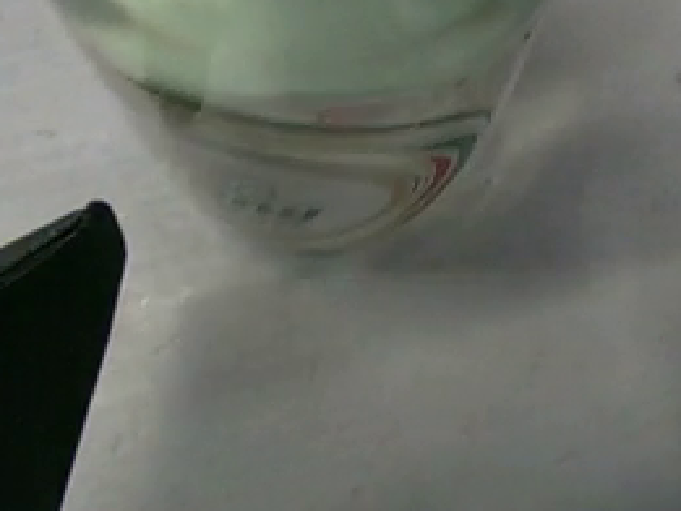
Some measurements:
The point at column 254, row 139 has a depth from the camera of 11.0 centimeters.
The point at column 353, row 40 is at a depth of 9.1 centimeters.
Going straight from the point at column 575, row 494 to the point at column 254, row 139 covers 11.0 centimeters.
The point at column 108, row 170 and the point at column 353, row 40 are 11.8 centimeters apart.
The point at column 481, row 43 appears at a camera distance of 9.7 centimeters.
